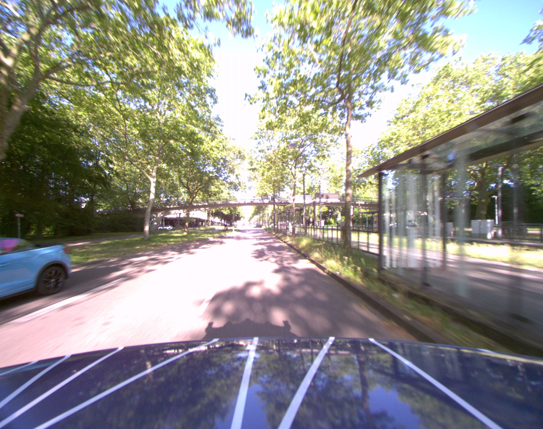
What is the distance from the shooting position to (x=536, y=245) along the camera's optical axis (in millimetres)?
11949

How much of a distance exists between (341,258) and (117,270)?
8.49 m

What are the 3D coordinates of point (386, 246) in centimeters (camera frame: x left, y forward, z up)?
(-255, 517, -72)

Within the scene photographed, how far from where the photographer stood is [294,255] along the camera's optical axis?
36.9 ft

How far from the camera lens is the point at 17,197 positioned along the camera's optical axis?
15.0m

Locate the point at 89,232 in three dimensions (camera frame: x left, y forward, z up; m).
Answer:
(21.82, 25.43, -2.10)

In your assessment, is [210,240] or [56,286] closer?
[56,286]

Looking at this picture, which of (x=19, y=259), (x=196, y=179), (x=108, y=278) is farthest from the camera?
(x=196, y=179)

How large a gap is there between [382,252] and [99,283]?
786 centimetres

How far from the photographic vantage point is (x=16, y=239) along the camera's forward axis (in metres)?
15.8

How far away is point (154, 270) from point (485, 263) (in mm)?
12331

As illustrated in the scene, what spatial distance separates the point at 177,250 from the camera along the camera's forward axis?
1482 centimetres

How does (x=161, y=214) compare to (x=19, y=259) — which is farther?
(x=161, y=214)

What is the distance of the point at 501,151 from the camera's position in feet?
14.0

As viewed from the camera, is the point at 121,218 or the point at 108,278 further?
the point at 121,218

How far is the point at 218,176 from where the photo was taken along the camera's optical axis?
29.2 metres

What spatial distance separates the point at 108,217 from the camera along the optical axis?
38651 millimetres

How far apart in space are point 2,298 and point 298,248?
10.3m

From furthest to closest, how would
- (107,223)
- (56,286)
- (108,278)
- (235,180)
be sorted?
(107,223)
(235,180)
(108,278)
(56,286)

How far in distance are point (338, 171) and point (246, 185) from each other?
1347 cm

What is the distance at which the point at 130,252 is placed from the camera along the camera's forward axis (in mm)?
12981

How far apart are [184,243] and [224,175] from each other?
13.2 meters

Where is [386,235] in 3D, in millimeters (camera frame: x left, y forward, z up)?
(-2577, 5237, -484)
